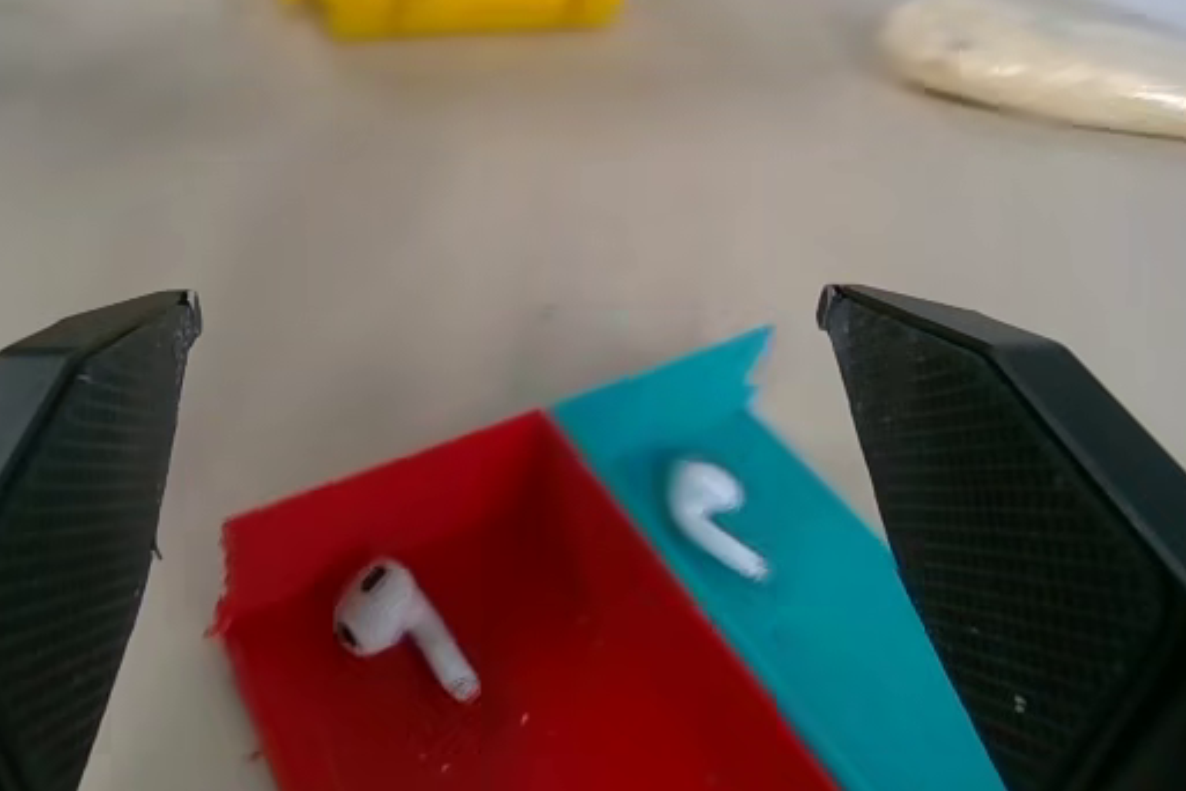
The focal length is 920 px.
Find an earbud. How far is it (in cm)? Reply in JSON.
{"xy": [703, 491], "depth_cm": 21.4}
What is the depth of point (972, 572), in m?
0.075
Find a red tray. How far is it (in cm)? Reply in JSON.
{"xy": [623, 676], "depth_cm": 19.0}
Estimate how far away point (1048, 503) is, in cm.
6.6
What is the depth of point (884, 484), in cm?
9.1
